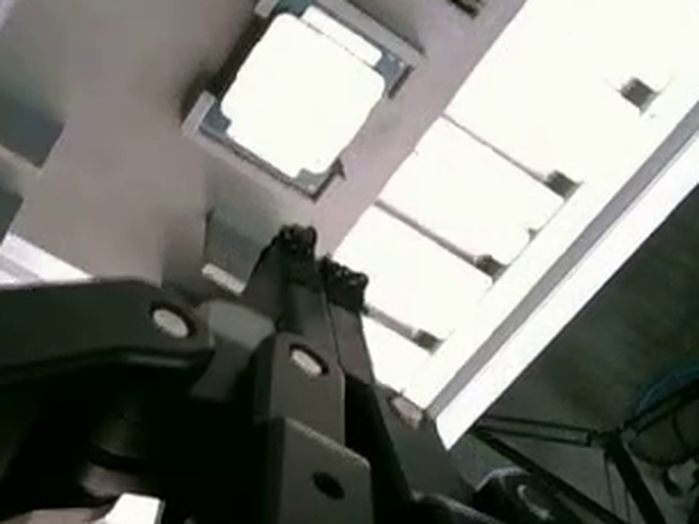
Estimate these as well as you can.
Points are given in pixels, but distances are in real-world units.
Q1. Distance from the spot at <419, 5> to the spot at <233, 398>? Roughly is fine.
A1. 22 centimetres

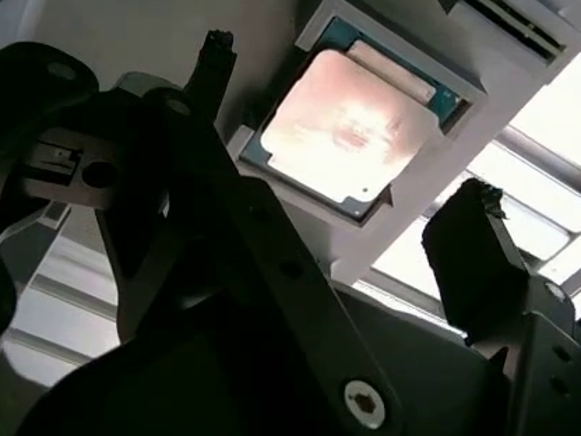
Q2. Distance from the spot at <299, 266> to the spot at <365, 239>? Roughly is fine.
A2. 13 centimetres

